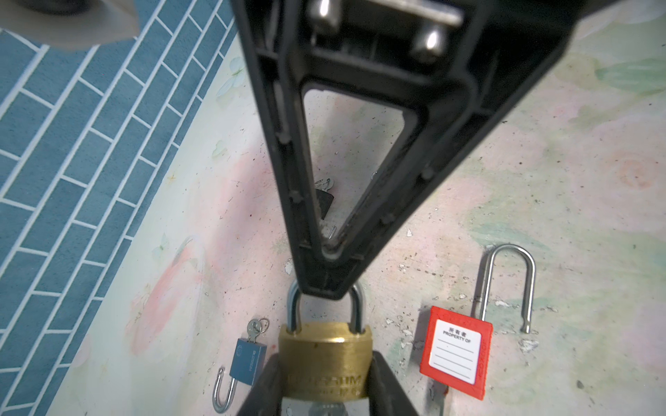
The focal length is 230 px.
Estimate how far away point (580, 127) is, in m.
0.18
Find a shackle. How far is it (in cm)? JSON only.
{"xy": [357, 328], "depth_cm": 8.5}
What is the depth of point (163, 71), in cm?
49.7
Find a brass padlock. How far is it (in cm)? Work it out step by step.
Pixel: (324, 350)
Opposite edges: (278, 341), (371, 343)
Span in the image = √((371 - 278)² + (343 - 341)²) = 93 px
Real span ≈ 3.4 cm
Distance from the camera = focal length × real span / span in the image = 230 × 3.4 / 93 = 8.4 cm
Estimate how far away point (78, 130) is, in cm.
41.0
